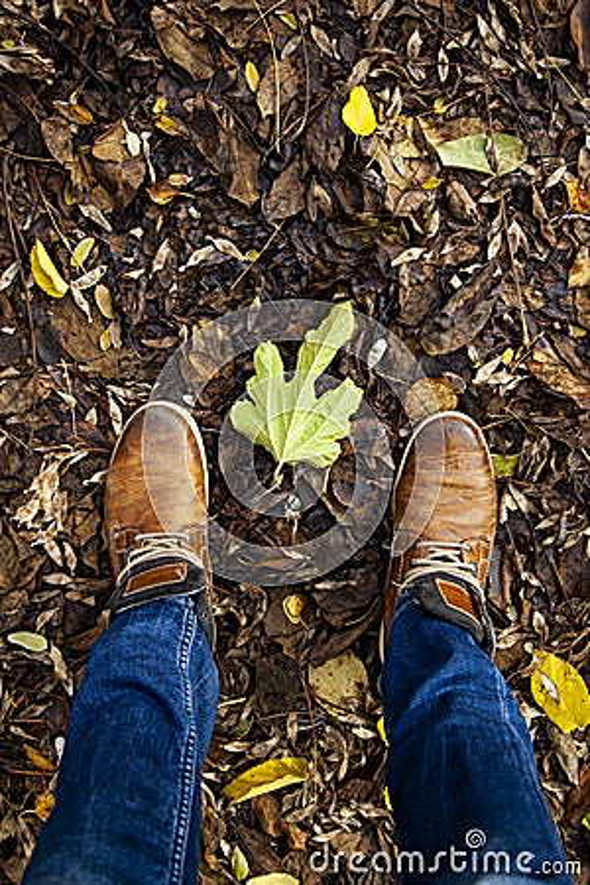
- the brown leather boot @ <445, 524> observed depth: 152 centimeters
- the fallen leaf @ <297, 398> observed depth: 149 centimeters
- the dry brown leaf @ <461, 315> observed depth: 152 centimeters
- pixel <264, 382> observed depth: 150 centimeters
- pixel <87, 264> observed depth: 151 centimeters
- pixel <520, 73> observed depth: 151 centimeters
